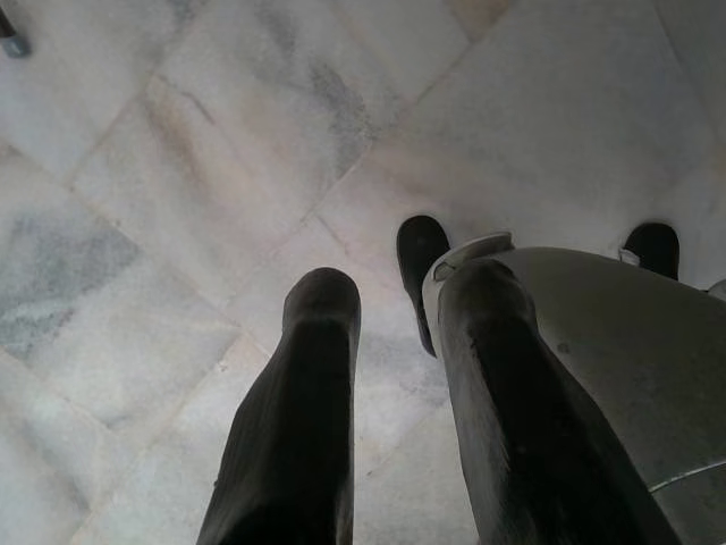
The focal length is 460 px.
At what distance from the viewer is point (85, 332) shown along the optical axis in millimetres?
610

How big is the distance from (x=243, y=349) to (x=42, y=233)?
286mm

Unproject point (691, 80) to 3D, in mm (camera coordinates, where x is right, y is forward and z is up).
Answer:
(356, 525, 211)

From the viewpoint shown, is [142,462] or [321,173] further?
[142,462]

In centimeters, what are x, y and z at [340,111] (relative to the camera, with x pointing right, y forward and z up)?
(-3.0, 55.0, 18.5)

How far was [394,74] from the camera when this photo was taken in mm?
541

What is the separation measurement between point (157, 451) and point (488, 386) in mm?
676

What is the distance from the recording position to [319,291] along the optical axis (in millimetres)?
90

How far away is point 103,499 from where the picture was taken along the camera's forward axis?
647mm

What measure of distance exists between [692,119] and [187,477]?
0.756 metres

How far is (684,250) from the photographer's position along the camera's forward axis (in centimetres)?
55.3

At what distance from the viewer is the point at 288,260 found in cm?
57.9

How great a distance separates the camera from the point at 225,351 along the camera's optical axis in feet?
1.982

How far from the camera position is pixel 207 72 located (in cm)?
55.0

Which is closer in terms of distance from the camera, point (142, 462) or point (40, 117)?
point (40, 117)

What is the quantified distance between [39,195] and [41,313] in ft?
0.493

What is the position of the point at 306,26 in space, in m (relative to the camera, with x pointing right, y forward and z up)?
(-0.068, 0.538, 0.278)

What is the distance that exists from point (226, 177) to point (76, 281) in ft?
0.774

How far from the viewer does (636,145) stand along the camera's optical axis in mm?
537

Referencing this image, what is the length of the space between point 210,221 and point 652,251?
522 mm

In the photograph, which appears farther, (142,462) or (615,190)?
(142,462)
